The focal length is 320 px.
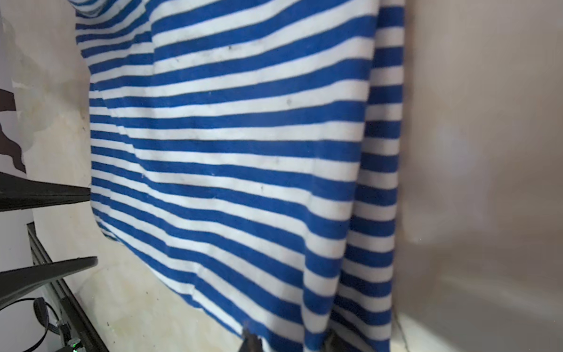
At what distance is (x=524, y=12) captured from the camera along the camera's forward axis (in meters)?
0.068

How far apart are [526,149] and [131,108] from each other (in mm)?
163

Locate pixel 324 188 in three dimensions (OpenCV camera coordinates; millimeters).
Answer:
(12, 3, 89)

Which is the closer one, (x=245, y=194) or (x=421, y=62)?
(x=421, y=62)

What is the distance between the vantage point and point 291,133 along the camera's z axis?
10.0cm

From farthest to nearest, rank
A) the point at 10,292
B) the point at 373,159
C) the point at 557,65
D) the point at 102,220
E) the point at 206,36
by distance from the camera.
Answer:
the point at 102,220 → the point at 10,292 → the point at 206,36 → the point at 373,159 → the point at 557,65

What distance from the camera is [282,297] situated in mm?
112

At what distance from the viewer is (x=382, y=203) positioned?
0.090 m

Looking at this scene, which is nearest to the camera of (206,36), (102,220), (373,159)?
(373,159)

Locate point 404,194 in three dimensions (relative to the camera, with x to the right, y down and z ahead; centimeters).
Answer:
(3.7, 0.5, 9.5)

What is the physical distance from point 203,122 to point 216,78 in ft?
0.061

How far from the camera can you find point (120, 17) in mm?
156

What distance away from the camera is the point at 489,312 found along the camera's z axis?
0.278ft

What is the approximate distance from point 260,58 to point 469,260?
8.3 cm

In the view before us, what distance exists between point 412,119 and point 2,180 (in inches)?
8.96

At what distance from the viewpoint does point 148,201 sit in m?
0.172

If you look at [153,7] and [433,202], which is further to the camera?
[153,7]

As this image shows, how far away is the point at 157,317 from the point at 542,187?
0.251 m

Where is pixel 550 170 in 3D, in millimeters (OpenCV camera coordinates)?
(61, -1, 70)

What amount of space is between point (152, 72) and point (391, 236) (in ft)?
0.392

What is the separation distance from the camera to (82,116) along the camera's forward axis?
280 millimetres

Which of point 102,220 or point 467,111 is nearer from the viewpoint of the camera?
point 467,111

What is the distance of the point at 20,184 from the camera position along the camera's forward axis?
0.196 metres
